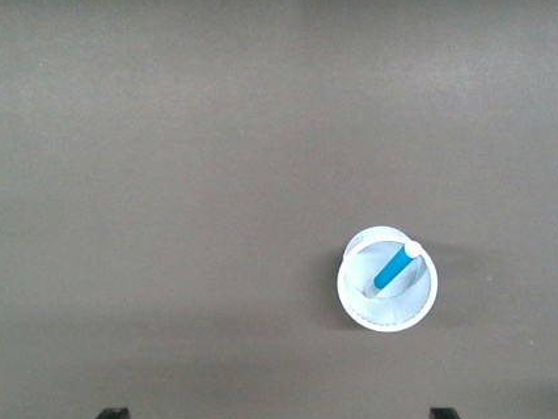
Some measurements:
(1) For this image, determine the depth of the spot at pixel (487, 267). [cm] Format: JSON
Solution: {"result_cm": 53.0}
(2) Where along the depth axis is the spot at pixel (97, 398), counting from the camera? [cm] Format: JSON
Solution: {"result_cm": 61.3}
(3) what depth is the spot at pixel (235, 149) at
[cm] Format: JSON
Solution: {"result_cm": 56.1}
